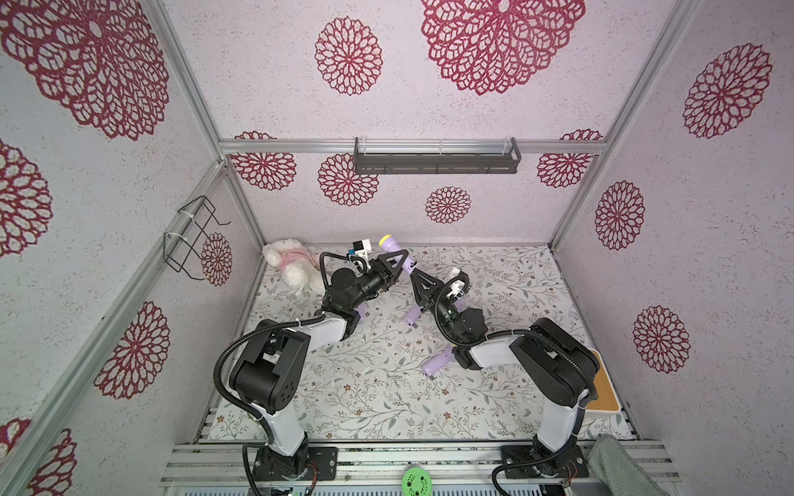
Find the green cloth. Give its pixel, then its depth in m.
(622, 476), 0.713 m
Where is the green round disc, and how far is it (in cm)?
(416, 481), 69.2 cm
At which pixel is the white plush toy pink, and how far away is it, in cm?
(301, 268), 93.3 cm
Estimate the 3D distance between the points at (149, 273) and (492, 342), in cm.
74.6
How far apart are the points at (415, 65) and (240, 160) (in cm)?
61.1
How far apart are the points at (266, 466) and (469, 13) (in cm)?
117.8
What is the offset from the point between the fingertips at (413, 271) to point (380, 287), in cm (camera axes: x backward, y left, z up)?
3.2, 8.4, -4.1
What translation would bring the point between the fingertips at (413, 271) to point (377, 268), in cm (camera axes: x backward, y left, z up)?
5.7, 9.1, 0.7
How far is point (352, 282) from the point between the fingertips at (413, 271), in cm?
19.0
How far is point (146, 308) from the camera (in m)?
0.696
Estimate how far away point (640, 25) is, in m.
0.737
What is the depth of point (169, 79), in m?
0.760
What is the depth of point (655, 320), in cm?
81.2
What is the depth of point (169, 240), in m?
0.728
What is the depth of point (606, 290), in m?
0.997
